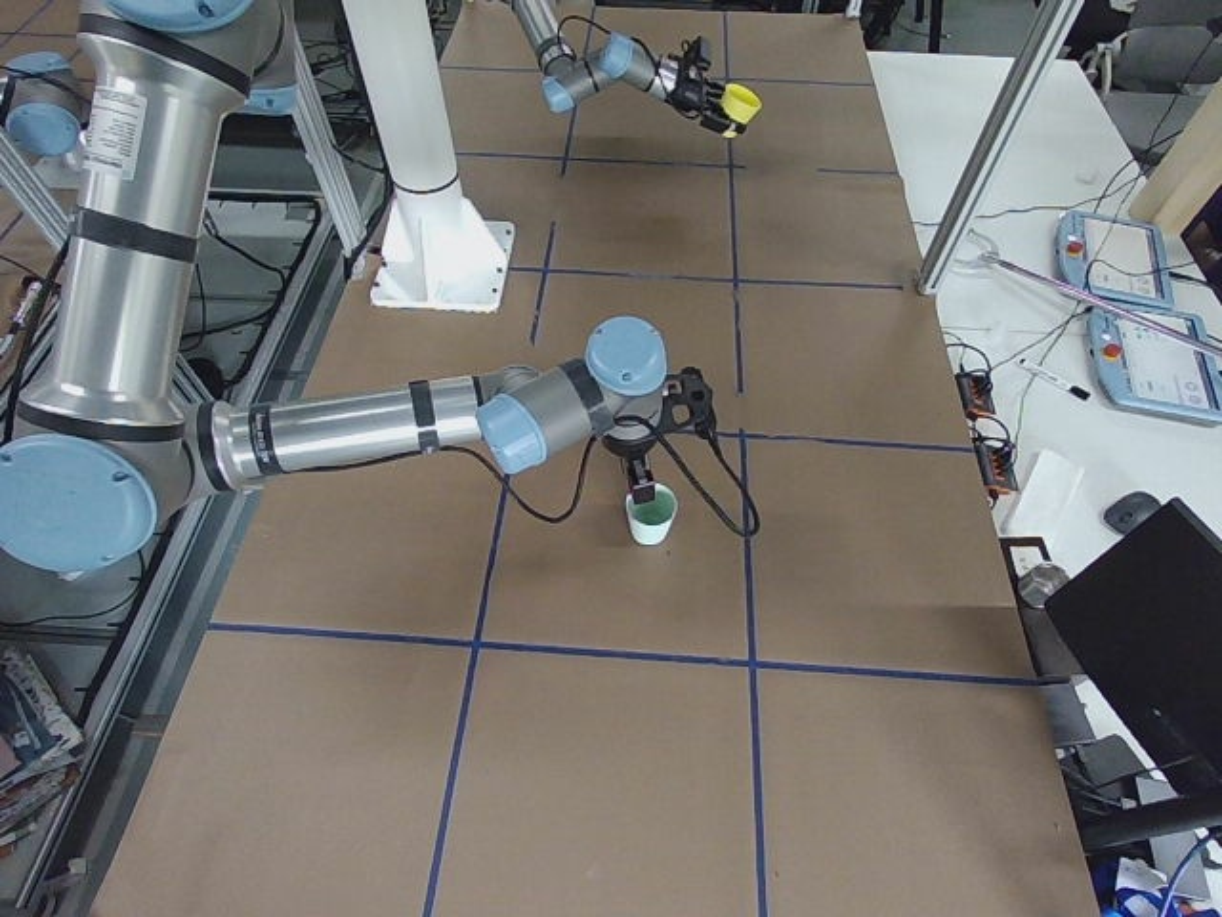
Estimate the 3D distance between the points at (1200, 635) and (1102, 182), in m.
1.517
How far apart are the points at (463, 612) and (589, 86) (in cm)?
111.1
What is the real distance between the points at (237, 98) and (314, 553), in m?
0.720
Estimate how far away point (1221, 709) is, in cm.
76.3
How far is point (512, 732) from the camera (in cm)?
95.5
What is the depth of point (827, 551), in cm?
111.1
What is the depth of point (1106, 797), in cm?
98.8
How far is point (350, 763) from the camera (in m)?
0.933
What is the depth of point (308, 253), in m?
2.599
